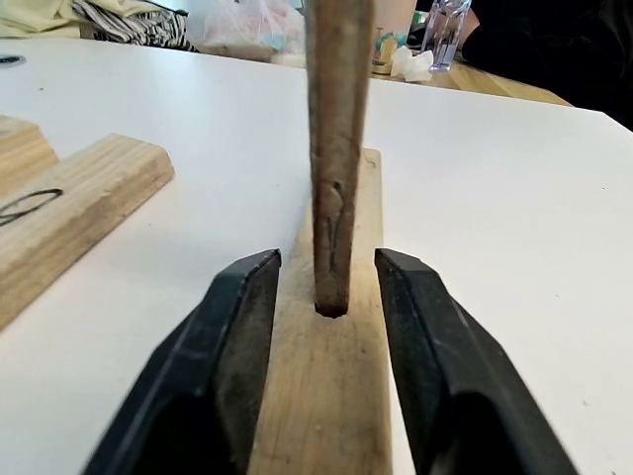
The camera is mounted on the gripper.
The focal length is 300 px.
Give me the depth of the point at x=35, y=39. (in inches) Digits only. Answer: 16.4
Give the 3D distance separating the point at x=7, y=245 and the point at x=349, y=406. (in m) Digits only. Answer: 0.148
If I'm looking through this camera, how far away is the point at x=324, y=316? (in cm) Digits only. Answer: 10.2
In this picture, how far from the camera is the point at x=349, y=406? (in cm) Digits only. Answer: 8.3
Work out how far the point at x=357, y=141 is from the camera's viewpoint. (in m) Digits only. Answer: 0.065
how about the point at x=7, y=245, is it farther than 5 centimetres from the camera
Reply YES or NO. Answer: YES.
